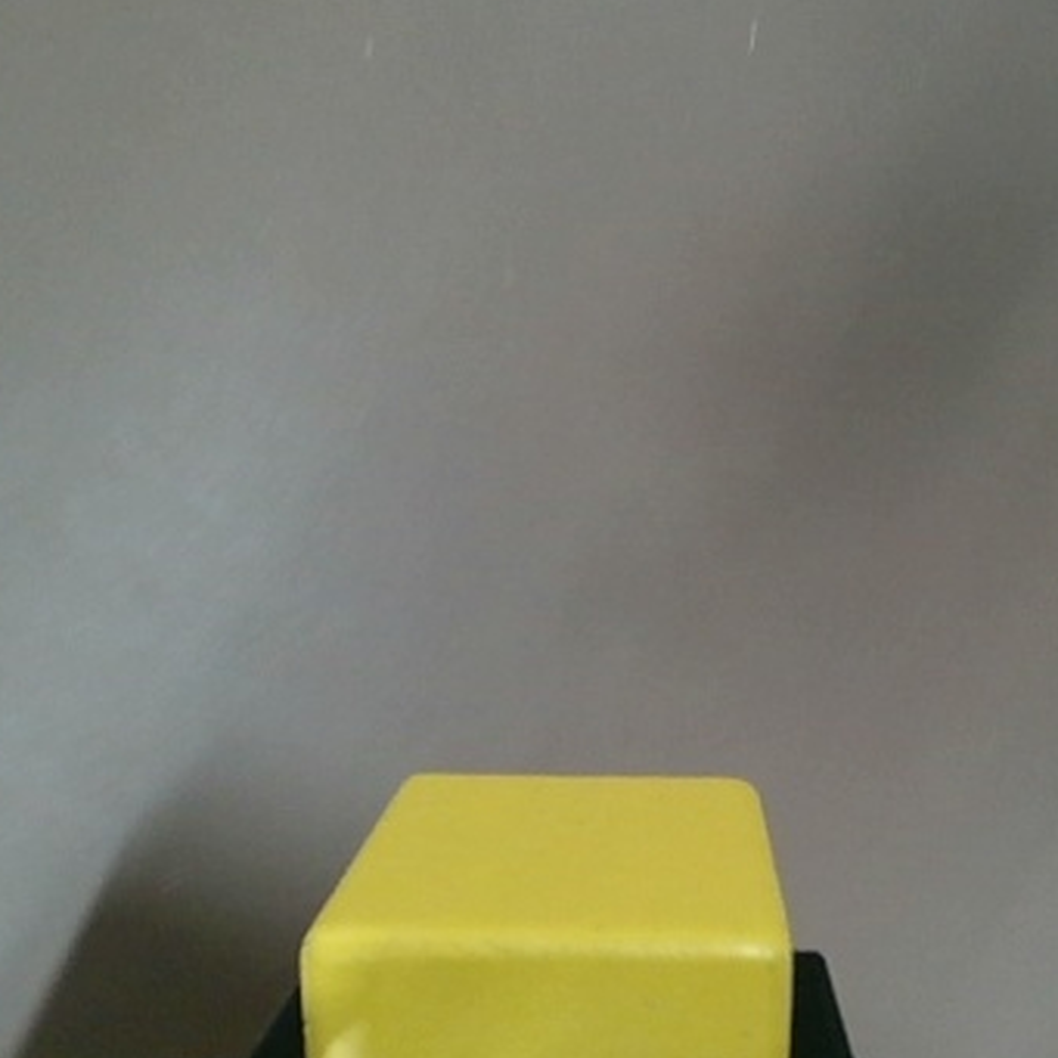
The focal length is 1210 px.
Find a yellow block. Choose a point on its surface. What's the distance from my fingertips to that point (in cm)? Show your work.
Where the fingertips would meet: at (577, 1019), depth ≈ 16.4 cm
Yellow block: at (547, 963), depth ≈ 11.5 cm
Ahead = object depth - fingertip depth = 11.5 - 16.4 = -4.9 cm
Right of the fingertips ≈ 0.0 cm
Down from the fingertips ≈ -2.3 cm
Distance = sqrt(ahead^2 + right^2 + down^2) = sqrt((-4.9)^2 + 0.0^2 + (-2.3)^2) = 5.4 cm
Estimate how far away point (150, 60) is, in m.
0.43
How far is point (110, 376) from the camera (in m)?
0.45
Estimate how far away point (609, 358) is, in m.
0.47
